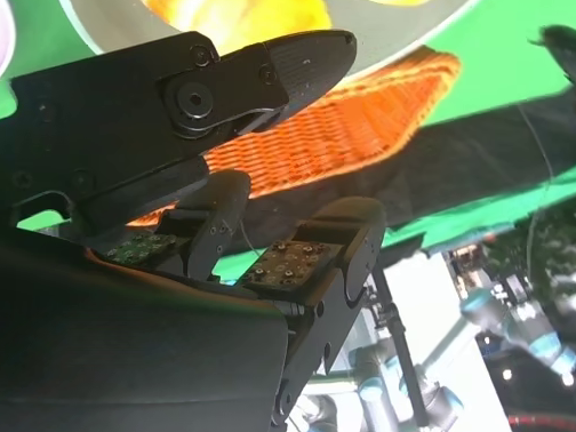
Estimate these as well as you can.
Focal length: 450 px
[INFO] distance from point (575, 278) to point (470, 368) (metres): 2.52
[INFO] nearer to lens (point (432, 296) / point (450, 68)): point (450, 68)
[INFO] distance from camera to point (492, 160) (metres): 0.96
